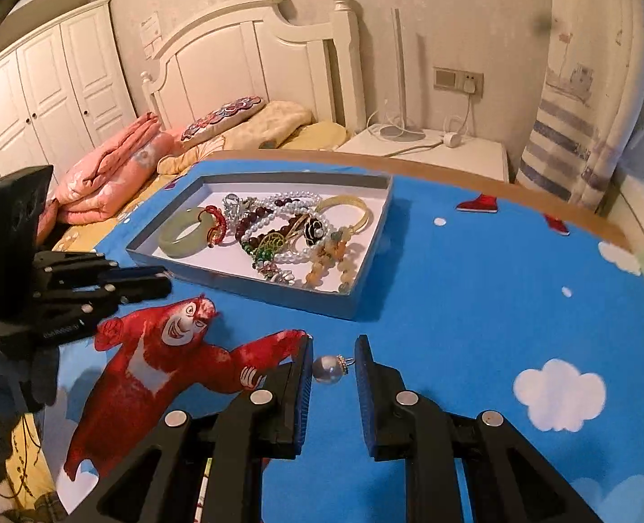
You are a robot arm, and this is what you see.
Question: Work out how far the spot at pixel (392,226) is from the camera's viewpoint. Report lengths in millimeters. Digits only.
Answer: 278

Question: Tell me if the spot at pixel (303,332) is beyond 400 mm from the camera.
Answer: No.

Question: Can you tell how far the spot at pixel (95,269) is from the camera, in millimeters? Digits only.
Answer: 168

